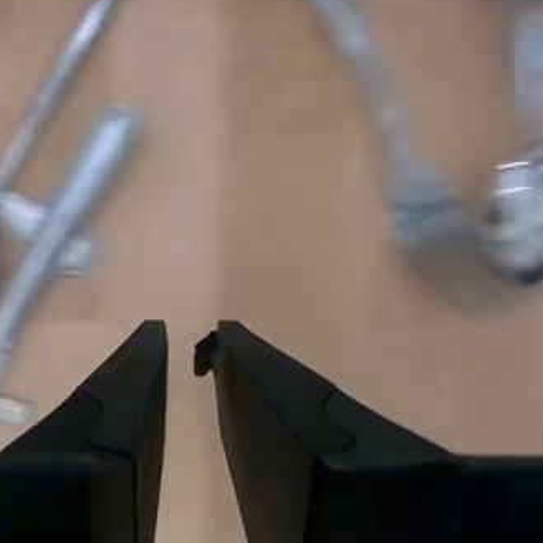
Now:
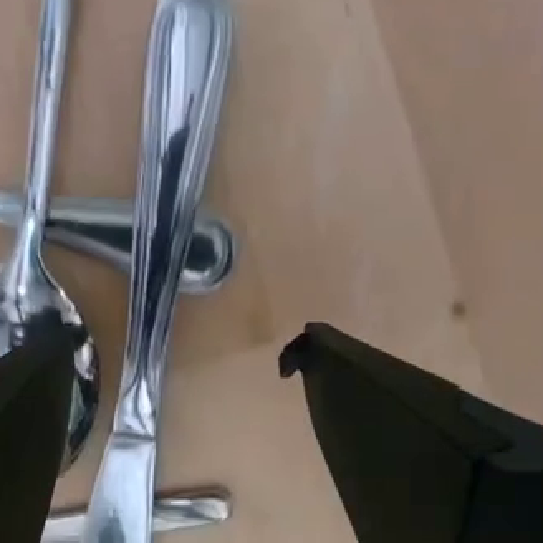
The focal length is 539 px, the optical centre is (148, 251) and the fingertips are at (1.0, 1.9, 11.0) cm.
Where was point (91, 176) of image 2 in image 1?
[32, 187]
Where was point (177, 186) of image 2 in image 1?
[74, 208]
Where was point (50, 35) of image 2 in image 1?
[41, 103]
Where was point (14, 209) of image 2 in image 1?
out of view
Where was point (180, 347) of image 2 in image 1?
[41, 305]
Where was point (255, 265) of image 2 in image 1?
[103, 272]
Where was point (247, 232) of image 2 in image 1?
[106, 251]
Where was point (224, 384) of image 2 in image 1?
[57, 338]
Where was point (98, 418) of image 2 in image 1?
out of view
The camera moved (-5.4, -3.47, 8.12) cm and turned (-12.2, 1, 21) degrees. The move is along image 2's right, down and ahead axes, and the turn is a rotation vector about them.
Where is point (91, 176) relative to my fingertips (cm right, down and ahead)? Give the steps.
In image 1: (32, 187)
Lens distortion: small
Without the rotation = (32, 187) rotated by (12.2, -1, -21) degrees = (-20, 119)
Parallax in x = -20 - 91 = -111 px
Pixels from centre = -20 - 148 = -168 px
Depth = (focal length · move right - pixels from centre · move ahead) / parallax = (539 · (-5.4) - (-168) · 8.12) / (-111) = (-2910.6 - (-1364.16)) / (-111) = -1546.44 / (-111) = 13.9 cm
Right of the camera = (x - centre x) · depth / focal length = (91 - 148) · 13.9 / 539 = -1.5 cm
Down from the camera = (y - centre y) · depth / focal length = (176 - 251) · 13.9 / 539 = -1.9 cm
From the fingertips = (right, down, depth) - fingertips = (-1.5, -1.9, 13.9) - (1.0, 1.9, 11.0) = (-2.5, -3.8, 2.9) cm
Between the fingers? no
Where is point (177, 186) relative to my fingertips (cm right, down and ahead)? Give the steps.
In image 1: (74, 208)
Lens distortion: small
Without the rotation = (74, 208) rotated by (12.2, -1, -21) degrees = (30, 124)
Parallax in x = 30 - 177 = -147 px
Pixels from centre = 30 - 148 = -118 px
Depth = (focal length · move right - pixels from centre · move ahead) / parallax = (539 · (-5.4) - (-118) · 8.12) / (-147) = (-2910.6 - (-958.16)) / (-147) = -1952.44 / (-147) = 13.3 cm
Right of the camera = (x - centre x) · depth / focal length = (177 - 148) · 13.3 / 539 = 0.7 cm
Down from the camera = (y - centre y) · depth / focal length = (186 - 251) · 13.3 / 539 = -1.6 cm
From the fingertips = (right, down, depth) - fingertips = (0.7, -1.6, 13.3) - (1.0, 1.9, 11.0) = (-0.3, -3.5, 2.3) cm
Between the fingers? no
